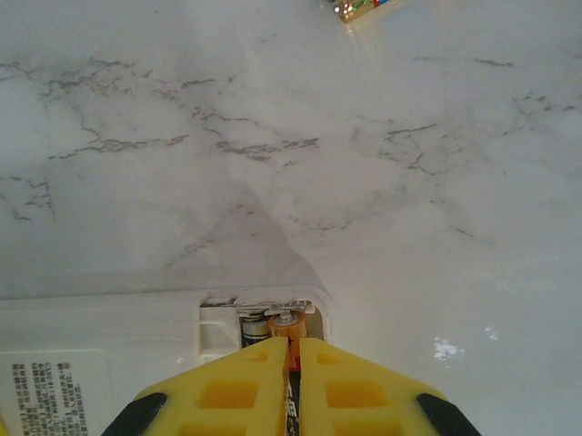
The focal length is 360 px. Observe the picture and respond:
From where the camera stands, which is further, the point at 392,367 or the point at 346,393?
the point at 392,367

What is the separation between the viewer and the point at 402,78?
0.298ft

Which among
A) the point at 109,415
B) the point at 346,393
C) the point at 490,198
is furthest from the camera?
the point at 109,415

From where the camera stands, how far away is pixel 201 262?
0.336ft

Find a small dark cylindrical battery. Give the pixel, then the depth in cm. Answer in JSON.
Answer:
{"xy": [288, 323], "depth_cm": 9.7}

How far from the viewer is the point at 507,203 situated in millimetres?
91

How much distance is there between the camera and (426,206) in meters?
0.093

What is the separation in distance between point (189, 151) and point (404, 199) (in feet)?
0.196

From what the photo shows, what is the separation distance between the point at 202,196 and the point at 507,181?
3.17 inches

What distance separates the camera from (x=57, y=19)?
100 millimetres

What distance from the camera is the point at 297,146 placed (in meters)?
0.096

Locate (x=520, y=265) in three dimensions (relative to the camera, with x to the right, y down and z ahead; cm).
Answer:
(5.9, 1.2, 9.2)

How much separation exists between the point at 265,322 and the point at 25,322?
7.6 centimetres

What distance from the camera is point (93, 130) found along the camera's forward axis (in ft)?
0.336

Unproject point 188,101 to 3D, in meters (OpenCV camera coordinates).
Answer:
(-0.028, -0.033, 0.098)

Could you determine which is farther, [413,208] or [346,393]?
[413,208]

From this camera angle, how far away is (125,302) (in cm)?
10.6

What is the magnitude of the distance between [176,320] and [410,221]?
71 mm
